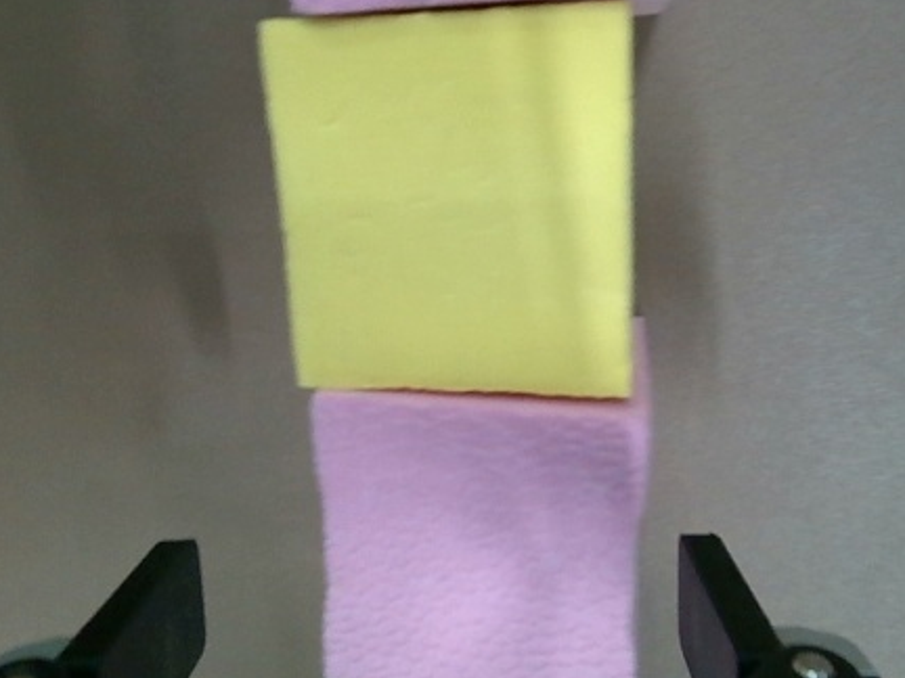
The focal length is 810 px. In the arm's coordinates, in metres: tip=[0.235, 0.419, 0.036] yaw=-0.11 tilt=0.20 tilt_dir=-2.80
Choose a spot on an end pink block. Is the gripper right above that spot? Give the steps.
End pink block: pixel (480, 574)
Going straight down, the gripper lands at: (441, 547)
Offset right in the image ~ 0.011 m
Offset up in the image ~ 0.007 m, after correcting for the viewing angle (in raw pixels, the point is below the landing spot)
Image right, in the arm's axes = (cos(yaw), sin(yaw)) = (cos(-0.11), sin(-0.11)) = (0.994, -0.110)
Image up, in the arm's axes = (-sin(yaw), cos(yaw)) = (0.110, 0.994)
Move = offset right * image right + offset up * image up = 0.011 * (0.994, -0.110) + 0.007 * (0.110, 0.994) = (0.012, 0.006) m
New position = tip + move = (0.235, 0.419) + (0.012, 0.006) = (0.247, 0.425) m
Distance to move = sqrt(0.012**2 + 0.006**2) = 0.013 m
Lined up (within 0.02 m)? 0.013 < 0.02, so yes
